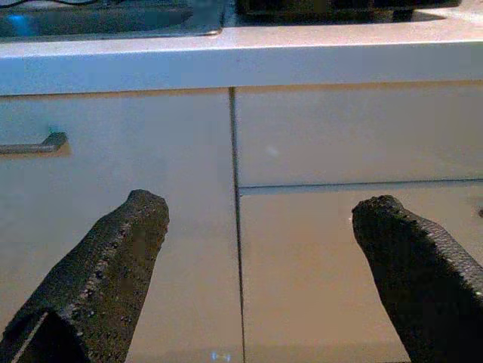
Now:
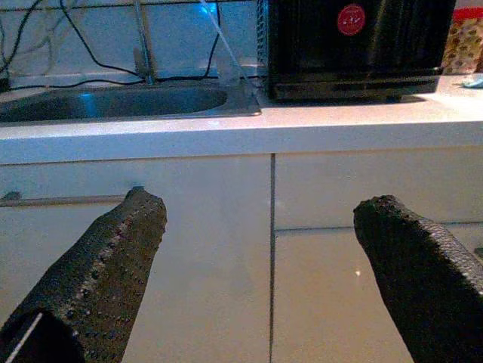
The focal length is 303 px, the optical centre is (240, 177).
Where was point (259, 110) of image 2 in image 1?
[220, 29]
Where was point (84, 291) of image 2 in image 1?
on the gripper
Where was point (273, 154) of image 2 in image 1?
[232, 88]
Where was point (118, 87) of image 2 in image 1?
[66, 8]
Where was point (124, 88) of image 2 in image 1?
[73, 8]
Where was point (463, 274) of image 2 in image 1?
on the gripper
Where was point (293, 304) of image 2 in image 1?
[265, 267]
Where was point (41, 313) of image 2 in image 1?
on the gripper
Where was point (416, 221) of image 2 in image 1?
on the gripper
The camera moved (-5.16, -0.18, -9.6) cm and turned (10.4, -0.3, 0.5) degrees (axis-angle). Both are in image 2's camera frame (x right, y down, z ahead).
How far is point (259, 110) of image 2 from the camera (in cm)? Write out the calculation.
Same point in image 1: (220, 29)
Lens distortion: small
Without the rotation = (220, 29) rotated by (-10.4, 0.3, -0.5) degrees = (222, 92)
Parallax in x = 222 - 259 = -37 px
Pixels from centre = 222 - 240 = -18 px
Depth = (focal length * move right - pixels from centre * move ahead) / parallax = (303 * (-5.16) - (-18) * (-9.6)) / (-37) = (-1563.48 - 172.8) / (-37) = -1736.28 / (-37) = 46.9 cm
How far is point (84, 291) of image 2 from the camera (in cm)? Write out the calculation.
Same point in image 1: it moves with the camera, so can't triangulate
Estimated depth: about 5.7 cm
